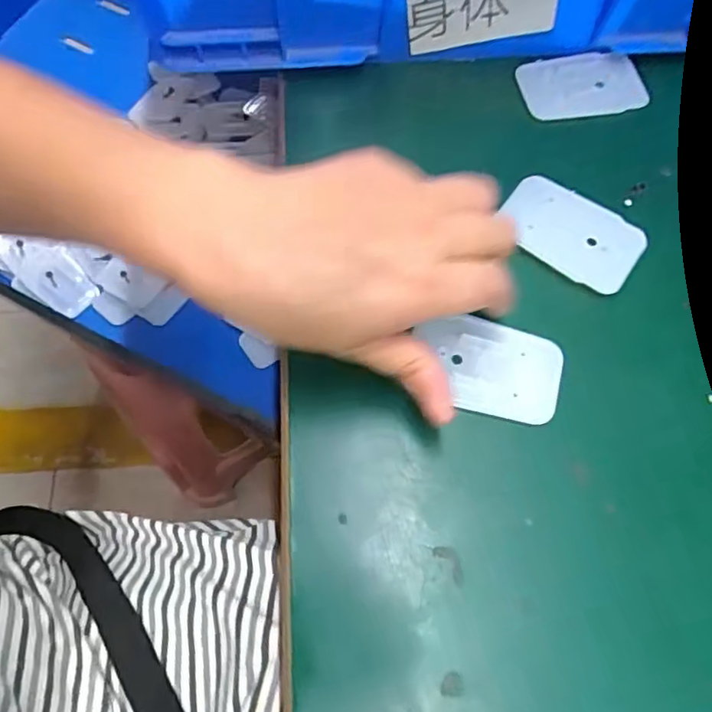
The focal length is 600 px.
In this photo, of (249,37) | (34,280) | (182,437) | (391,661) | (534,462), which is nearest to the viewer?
(391,661)

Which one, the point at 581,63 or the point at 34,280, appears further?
the point at 34,280

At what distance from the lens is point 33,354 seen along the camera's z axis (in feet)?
3.535

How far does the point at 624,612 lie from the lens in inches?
9.19

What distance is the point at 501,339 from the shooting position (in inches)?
10.89

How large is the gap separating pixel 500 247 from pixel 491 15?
175mm

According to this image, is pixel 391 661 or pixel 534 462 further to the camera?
pixel 534 462

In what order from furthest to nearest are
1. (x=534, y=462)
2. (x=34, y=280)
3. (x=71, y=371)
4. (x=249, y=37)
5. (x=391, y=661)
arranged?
(x=71, y=371) → (x=34, y=280) → (x=249, y=37) → (x=534, y=462) → (x=391, y=661)

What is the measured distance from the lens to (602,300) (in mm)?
288

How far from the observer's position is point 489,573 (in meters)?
0.240

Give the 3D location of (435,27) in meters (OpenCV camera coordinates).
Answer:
(0.044, -0.182, 0.333)

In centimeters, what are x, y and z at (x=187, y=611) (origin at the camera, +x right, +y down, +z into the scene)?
(-9.0, 13.6, 32.0)

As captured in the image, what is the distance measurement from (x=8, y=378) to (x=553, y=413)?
107.0 cm

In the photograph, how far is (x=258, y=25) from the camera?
32.2 centimetres

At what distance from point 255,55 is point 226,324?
0.293 meters

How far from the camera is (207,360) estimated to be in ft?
1.933

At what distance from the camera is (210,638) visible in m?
0.312

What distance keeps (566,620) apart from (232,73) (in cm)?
32.1

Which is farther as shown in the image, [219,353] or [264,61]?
[219,353]

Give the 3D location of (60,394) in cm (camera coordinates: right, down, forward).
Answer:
(-51.8, 6.8, 105.2)

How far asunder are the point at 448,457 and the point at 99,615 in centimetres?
22.4

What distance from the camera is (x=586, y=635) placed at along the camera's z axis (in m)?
0.231

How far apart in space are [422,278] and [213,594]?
21.8 centimetres
